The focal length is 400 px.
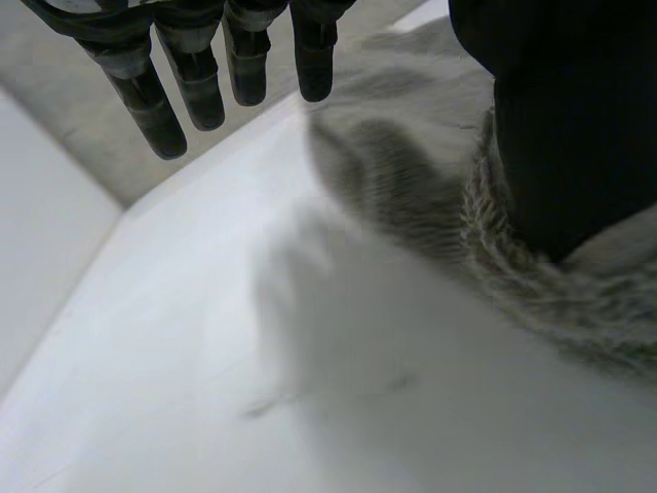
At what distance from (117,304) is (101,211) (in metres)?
0.336

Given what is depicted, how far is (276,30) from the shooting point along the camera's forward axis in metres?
0.592

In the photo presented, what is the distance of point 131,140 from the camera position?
63.0cm

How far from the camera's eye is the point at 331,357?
0.478ft

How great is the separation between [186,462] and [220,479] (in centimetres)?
2.2

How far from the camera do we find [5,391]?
32.6 cm

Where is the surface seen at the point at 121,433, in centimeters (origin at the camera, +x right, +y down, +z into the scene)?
(-9.6, 8.5, 18.4)

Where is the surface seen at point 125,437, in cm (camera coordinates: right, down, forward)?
(-9.2, 8.4, 18.0)

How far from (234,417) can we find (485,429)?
0.296ft

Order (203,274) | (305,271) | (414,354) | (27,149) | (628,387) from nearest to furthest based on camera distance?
(628,387)
(414,354)
(305,271)
(203,274)
(27,149)

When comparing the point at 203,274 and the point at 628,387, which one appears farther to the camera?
the point at 203,274

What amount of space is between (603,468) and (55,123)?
73.7 centimetres

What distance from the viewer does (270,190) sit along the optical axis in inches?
12.51

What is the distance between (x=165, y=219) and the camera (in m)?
0.444

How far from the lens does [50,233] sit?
47.4cm

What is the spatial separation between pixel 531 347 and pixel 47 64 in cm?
70.3

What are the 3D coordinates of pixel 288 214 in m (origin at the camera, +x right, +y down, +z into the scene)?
(-0.026, -0.023, 0.262)

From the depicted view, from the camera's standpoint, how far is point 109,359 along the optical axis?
25.3cm

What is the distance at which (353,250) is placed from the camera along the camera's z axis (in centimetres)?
18.9

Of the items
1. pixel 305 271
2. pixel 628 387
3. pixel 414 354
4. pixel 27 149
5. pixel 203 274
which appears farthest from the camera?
pixel 27 149

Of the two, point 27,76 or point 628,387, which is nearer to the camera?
point 628,387

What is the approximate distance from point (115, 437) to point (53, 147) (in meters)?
0.553
